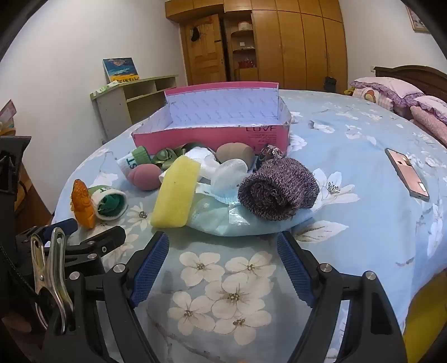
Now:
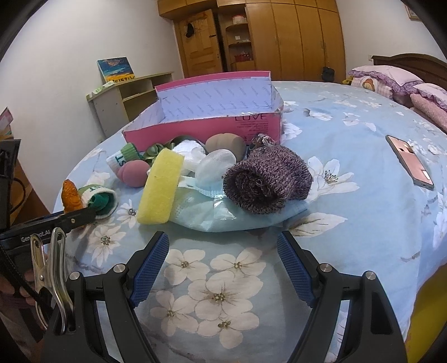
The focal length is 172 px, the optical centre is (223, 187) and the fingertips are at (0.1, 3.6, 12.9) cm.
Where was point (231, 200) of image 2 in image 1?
[245, 207]
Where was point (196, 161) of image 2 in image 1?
[210, 169]
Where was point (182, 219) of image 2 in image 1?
[198, 223]
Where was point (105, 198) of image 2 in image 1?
[116, 199]
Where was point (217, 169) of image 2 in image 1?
[232, 178]
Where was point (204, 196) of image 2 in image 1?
[219, 203]
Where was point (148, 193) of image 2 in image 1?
[165, 198]
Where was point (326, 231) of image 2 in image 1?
[330, 237]
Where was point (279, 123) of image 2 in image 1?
[287, 135]
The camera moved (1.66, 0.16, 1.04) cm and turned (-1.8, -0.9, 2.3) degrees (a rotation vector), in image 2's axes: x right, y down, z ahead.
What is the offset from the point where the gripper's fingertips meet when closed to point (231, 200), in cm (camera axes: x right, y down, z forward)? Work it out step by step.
In image 1: (245, 207)
Lens distortion: small
Corrected for the turn = (245, 207) rotated by (1.8, 0.9, -2.3) degrees = (248, 201)
Shift in x = 248 − 231 = 17 px
Pixels from centre = 248 − 223 = 25 px
Depth = (focal length × move right − pixels from centre × move ahead) ÷ shift = (172 × 1.66 − 25 × 1.04) ÷ 17 = (285.52 − 26) ÷ 17 = 259.52 ÷ 17 = 15.3 cm
Right of the camera = (x − centre x) × depth ÷ focal length = (231 − 223) × 15.3 ÷ 172 = 0.7 cm
Down from the camera = (y − centre y) × depth ÷ focal length = (200 − 187) × 15.3 ÷ 172 = 1.2 cm
From the fingertips = (right, down, depth) − fingertips = (0.7, 1.2, 15.3) − (0.1, 3.6, 12.9) = (0.6, -2.4, 2.4) cm
Would the fingertips close on that exact spot? no
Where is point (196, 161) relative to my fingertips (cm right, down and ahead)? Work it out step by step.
In image 1: (210, 169)
Lens distortion: small
Corrected for the turn = (210, 169) rotated by (1.8, 0.9, -2.3) degrees = (212, 164)
Shift in x = 212 − 196 = 16 px
Pixels from centre = 212 − 223 = -11 px
Depth = (focal length × move right − pixels from centre × move ahead) ÷ shift = (172 × 1.66 − (-11) × 1.04) ÷ 16 = (285.52 − (-11.44)) ÷ 16 = 296.96 ÷ 16 = 18.6 cm
Right of the camera = (x − centre x) × depth ÷ focal length = (196 − 223) × 18.6 ÷ 172 = -2.9 cm
Down from the camera = (y − centre y) × depth ÷ focal length = (161 − 187) × 18.6 ÷ 172 = -2.8 cm
From the fingertips = (right, down, depth) − fingertips = (-2.9, -2.8, 18.6) − (0.1, 3.6, 12.9) = (-3.0, -6.4, 5.7) cm
Would the fingertips close on that exact spot? no
